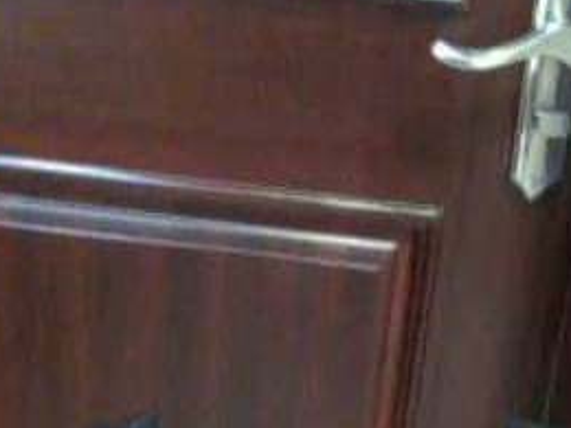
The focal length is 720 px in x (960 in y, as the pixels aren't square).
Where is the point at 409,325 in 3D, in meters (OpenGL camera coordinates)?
(0.100, -0.068, -0.579)

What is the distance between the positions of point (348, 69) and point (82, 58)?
0.195 m

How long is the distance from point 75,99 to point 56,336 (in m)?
0.152

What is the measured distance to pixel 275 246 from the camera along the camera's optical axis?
564 mm

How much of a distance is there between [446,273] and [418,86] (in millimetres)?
117

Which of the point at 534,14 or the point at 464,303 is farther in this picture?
the point at 464,303

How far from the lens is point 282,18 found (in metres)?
0.516

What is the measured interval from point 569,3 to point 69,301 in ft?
1.373

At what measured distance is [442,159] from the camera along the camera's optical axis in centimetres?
54.2

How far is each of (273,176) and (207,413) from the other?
168 mm

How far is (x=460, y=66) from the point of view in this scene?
0.481m

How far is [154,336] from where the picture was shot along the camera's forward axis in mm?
587

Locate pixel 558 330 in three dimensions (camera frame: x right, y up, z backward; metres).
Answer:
(0.217, -0.069, -0.565)

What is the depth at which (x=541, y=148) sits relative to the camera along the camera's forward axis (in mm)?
529

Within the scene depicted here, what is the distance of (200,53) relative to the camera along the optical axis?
52.4cm

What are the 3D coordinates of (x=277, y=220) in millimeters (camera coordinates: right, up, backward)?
(-6, -4, -558)

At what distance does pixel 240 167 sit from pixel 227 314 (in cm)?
9.5

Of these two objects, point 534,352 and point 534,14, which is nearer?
point 534,14

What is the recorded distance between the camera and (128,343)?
23.18 inches

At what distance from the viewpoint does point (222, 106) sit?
1.753ft
